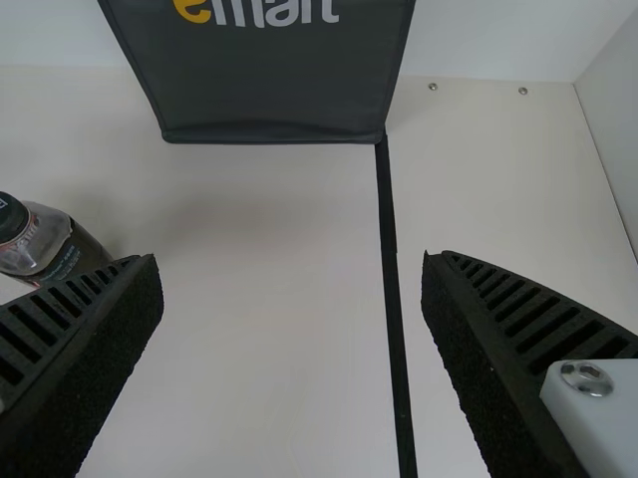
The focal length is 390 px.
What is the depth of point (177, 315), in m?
0.429
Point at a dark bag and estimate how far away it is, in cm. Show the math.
Pixel: (229, 70)
Endpoints: (135, 71), (397, 71)
Apparent size = 397 − 135 = 262 px
Actual size ≈ 28.8 cm
Depth = focal length × actual size / apparent size = 390 × 28.8 / 262 = 42.9 cm
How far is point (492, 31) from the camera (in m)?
0.532
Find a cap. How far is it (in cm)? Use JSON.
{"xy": [14, 213], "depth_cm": 29.6}
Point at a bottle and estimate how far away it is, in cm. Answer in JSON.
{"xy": [45, 246], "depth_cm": 32.1}
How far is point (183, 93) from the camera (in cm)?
44.9
